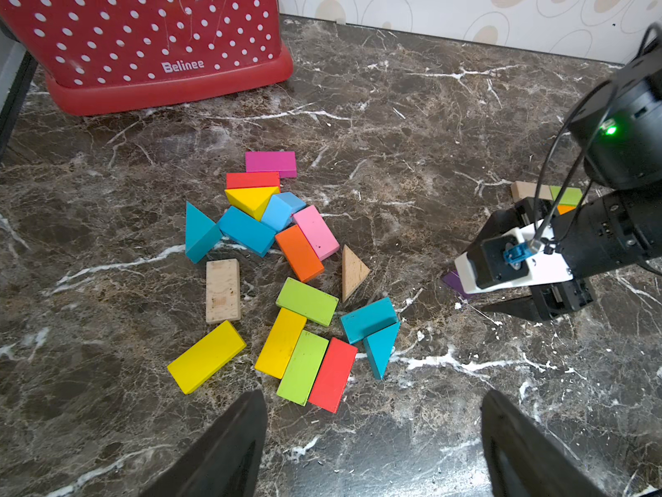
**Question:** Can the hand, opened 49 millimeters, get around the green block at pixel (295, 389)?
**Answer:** yep

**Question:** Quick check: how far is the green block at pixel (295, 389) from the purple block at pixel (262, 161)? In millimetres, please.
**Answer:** 250

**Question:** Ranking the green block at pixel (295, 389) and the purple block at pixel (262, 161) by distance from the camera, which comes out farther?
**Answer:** purple block

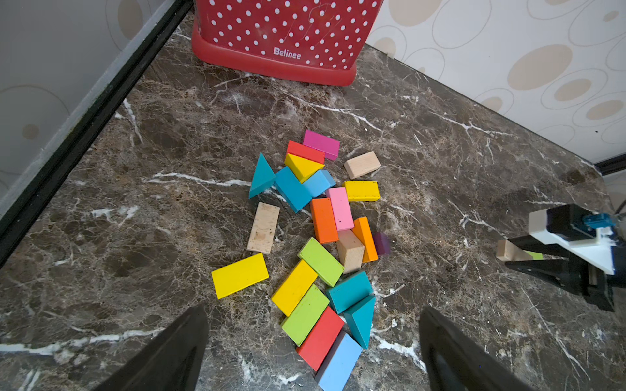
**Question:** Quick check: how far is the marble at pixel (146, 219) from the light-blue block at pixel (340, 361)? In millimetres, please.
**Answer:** 281

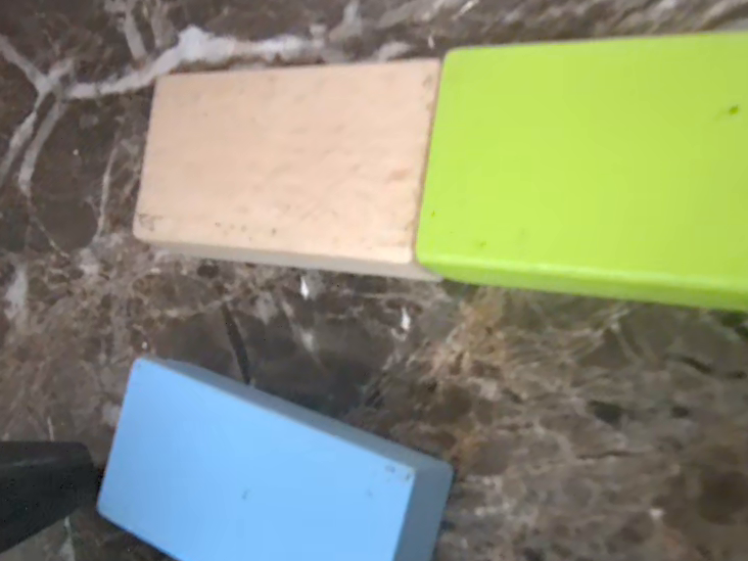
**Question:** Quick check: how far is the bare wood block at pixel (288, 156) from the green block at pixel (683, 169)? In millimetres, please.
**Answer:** 61

